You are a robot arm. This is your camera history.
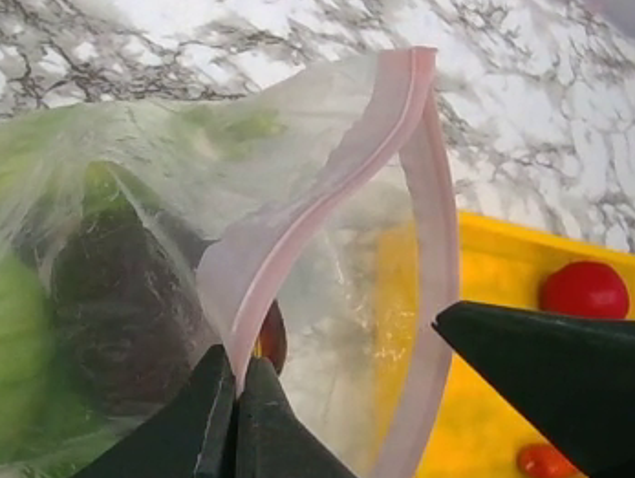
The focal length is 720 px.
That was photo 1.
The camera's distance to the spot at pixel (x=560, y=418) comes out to 23cm.
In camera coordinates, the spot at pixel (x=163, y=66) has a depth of 49cm.
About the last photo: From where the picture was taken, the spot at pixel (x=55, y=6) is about 45cm away.
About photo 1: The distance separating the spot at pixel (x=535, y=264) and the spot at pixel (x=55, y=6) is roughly 51cm.
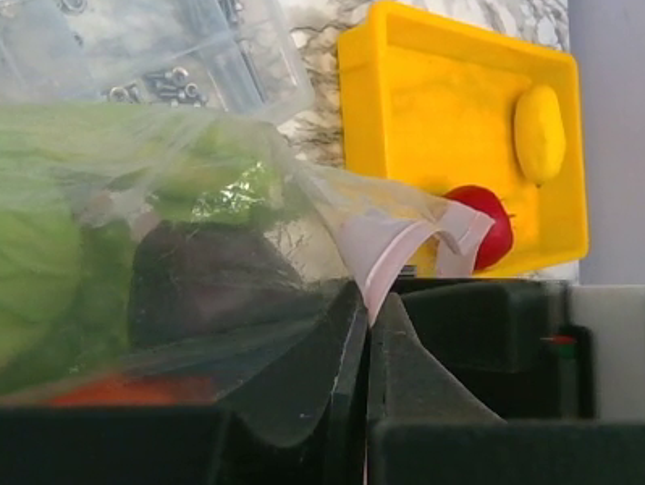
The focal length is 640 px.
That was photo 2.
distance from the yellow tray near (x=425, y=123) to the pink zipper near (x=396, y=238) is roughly 51cm
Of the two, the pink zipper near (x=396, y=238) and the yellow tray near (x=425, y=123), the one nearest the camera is the pink zipper.
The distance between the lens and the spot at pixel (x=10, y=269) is 24cm.
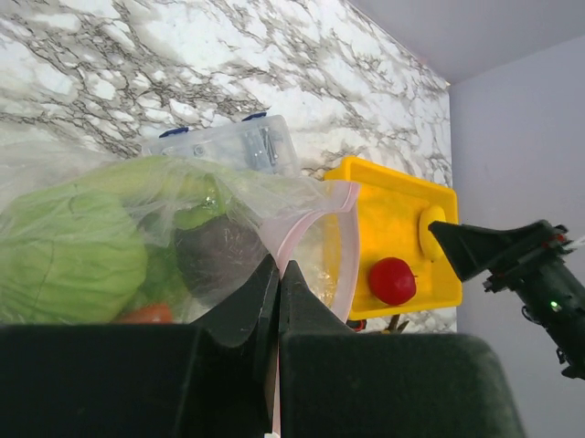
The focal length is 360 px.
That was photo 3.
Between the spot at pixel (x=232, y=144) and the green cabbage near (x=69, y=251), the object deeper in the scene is the spot at pixel (x=232, y=144).
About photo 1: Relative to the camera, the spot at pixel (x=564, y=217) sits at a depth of 82cm.
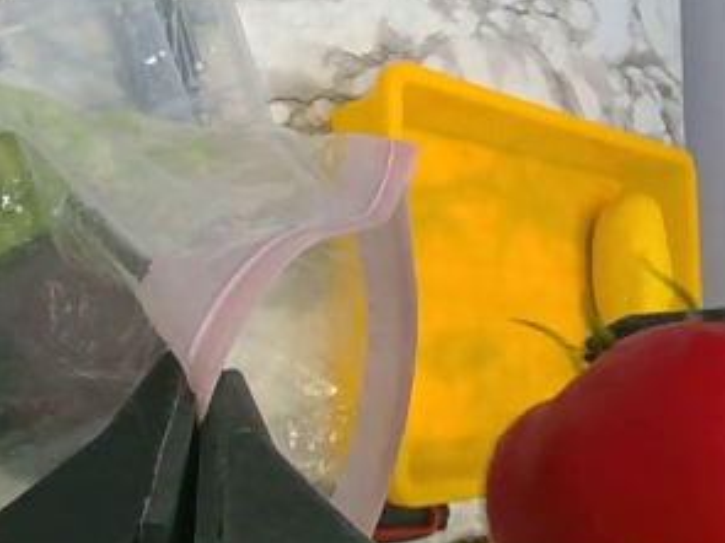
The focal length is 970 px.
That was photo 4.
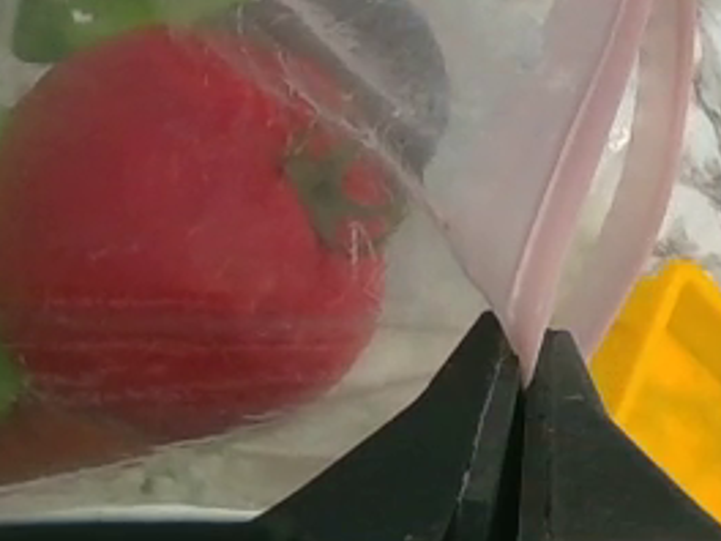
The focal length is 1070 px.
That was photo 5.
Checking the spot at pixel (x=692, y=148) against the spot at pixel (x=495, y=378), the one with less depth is the spot at pixel (x=495, y=378).
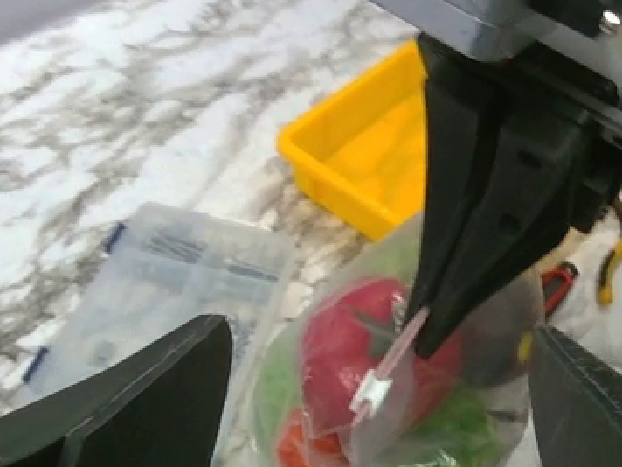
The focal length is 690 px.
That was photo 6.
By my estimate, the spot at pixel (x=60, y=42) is 79cm from the camera.
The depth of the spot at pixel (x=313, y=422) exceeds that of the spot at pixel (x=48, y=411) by 22cm.
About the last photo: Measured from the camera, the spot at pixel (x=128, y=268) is 57cm away.
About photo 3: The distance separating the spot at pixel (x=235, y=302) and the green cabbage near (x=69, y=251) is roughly 18cm.
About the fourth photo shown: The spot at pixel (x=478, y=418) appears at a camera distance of 67cm.
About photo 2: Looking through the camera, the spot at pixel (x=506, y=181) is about 73cm away.
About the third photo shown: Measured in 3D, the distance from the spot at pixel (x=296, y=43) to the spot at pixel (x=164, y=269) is 49cm.
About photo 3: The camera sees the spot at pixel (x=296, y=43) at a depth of 58cm.
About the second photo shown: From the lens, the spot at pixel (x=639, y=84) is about 83cm away.
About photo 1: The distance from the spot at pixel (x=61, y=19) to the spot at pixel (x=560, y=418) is 38cm.
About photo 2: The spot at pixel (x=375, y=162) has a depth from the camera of 51cm.
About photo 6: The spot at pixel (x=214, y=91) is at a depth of 74cm.
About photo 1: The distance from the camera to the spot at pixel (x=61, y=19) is 45cm.
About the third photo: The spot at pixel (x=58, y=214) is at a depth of 23cm.
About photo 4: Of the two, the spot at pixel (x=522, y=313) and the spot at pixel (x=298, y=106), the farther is the spot at pixel (x=522, y=313).
